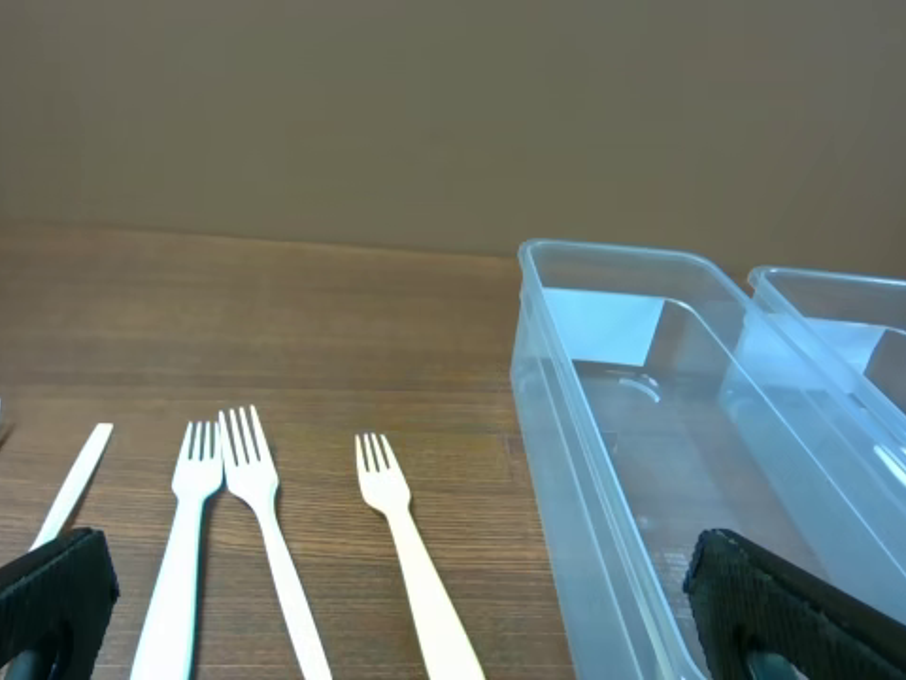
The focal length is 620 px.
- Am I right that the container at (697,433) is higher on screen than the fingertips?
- Yes.
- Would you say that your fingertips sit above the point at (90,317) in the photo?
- No.
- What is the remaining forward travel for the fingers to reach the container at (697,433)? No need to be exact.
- About 27 centimeters.
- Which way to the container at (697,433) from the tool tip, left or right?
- Right.
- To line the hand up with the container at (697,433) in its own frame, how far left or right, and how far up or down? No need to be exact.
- Right by 19 centimeters and down by 16 centimeters.
